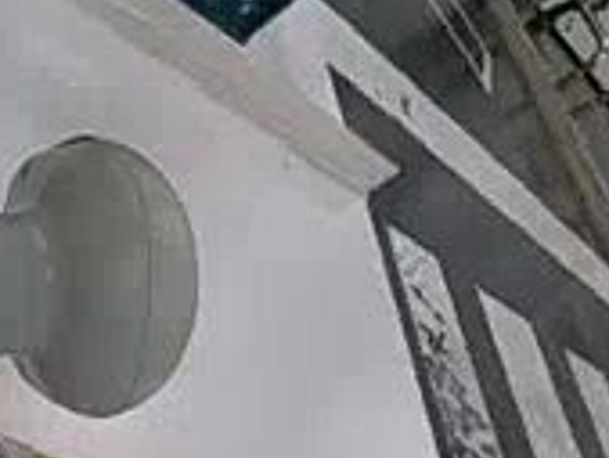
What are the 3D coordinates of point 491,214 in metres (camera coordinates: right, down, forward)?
(0.978, -0.069, 4.483)

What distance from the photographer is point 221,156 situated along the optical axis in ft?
2.093

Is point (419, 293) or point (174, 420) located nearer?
point (174, 420)

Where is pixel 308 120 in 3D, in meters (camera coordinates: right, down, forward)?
(0.000, -0.099, 0.743)

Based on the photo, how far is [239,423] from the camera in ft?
1.566

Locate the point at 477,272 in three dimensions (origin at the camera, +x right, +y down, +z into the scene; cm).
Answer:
(76.3, 20.4, 375.6)

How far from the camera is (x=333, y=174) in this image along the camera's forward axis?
0.801m

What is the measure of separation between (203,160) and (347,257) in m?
0.189

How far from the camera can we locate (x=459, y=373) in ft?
9.722

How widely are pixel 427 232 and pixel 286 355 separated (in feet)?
9.597

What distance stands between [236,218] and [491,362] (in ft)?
9.413

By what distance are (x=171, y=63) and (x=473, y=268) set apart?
320.2 centimetres

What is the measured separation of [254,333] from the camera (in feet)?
1.775

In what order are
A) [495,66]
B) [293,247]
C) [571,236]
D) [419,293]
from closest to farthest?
[293,247]
[419,293]
[571,236]
[495,66]

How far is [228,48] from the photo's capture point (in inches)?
25.78

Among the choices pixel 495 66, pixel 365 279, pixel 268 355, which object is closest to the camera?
pixel 268 355

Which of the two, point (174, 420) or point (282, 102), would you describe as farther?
point (282, 102)

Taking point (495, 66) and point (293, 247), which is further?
point (495, 66)

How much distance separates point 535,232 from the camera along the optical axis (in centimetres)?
509.4

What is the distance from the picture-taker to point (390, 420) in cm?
63.8

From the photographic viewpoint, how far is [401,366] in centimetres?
70.6

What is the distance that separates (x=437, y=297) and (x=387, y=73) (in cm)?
150.3

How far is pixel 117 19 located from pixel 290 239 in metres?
0.223
